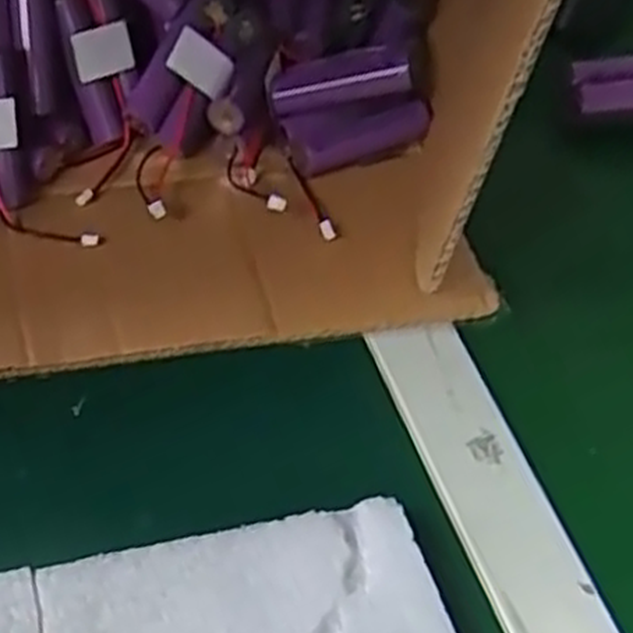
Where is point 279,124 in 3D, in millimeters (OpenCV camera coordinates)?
(-20, -91, 471)

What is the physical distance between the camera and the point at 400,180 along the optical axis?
1.524 ft

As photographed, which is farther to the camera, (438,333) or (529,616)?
(438,333)

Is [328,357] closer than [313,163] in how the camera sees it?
Yes

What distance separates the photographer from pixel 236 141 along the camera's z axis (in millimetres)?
452

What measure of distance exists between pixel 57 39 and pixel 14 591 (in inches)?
10.09

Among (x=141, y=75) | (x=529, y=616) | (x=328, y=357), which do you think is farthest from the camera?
(x=141, y=75)

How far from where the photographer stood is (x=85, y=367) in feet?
1.230

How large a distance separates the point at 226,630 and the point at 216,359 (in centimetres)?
12.8

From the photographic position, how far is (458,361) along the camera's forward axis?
417 millimetres

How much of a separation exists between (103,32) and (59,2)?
0.023 m

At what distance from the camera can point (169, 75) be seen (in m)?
0.451

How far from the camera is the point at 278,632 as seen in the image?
1.006 ft

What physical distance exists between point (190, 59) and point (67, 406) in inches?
7.00

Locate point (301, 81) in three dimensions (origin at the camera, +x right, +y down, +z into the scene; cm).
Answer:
(-1.0, -10.9, 46.8)

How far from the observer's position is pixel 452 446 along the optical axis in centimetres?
38.5

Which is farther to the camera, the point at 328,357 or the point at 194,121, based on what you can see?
the point at 194,121

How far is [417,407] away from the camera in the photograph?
39.5 cm

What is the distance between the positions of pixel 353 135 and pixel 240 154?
55mm

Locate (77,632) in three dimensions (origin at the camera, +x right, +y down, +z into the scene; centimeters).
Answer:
(-8.1, 10.8, 29.4)

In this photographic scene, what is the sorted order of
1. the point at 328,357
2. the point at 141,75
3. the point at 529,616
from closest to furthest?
1. the point at 529,616
2. the point at 328,357
3. the point at 141,75

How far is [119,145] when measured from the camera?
0.455 m
